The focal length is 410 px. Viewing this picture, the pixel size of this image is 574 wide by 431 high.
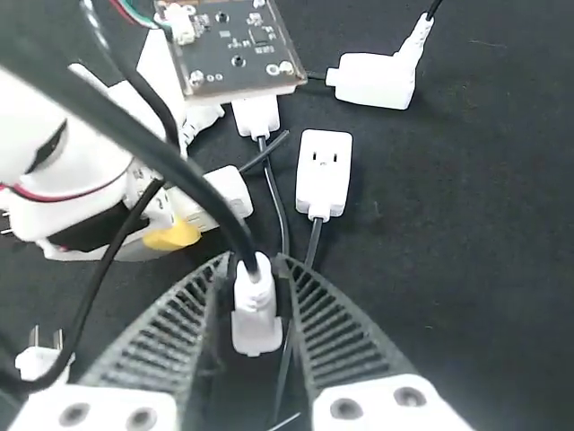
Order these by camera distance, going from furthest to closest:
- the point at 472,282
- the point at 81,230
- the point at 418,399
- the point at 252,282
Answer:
the point at 472,282
the point at 81,230
the point at 252,282
the point at 418,399

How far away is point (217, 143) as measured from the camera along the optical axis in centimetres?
26.9

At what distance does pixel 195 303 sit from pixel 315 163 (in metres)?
0.144

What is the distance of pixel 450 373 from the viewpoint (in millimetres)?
191

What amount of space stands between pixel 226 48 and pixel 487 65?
221 millimetres

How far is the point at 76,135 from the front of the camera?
13.4 centimetres

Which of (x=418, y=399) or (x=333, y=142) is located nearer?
(x=418, y=399)

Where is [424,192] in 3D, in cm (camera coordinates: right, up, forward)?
(8.3, 1.0, 23.7)

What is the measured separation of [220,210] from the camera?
0.291ft

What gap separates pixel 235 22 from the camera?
0.138m

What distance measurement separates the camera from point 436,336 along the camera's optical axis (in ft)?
0.653

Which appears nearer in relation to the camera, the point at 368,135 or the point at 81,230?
the point at 81,230

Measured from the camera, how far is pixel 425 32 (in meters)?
0.234

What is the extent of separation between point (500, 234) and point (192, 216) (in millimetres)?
164

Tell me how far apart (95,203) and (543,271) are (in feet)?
0.701

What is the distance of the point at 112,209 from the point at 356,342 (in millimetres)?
112

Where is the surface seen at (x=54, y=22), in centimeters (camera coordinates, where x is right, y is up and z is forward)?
(-19.3, 15.8, 34.7)

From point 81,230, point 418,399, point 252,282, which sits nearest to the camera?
point 418,399

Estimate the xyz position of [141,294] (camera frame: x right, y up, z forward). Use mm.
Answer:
(-76, -46, 223)

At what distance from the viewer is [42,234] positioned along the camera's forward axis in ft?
0.481

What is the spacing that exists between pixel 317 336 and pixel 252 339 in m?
0.037

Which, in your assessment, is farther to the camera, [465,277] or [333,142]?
[333,142]

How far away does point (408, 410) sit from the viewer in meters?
0.073
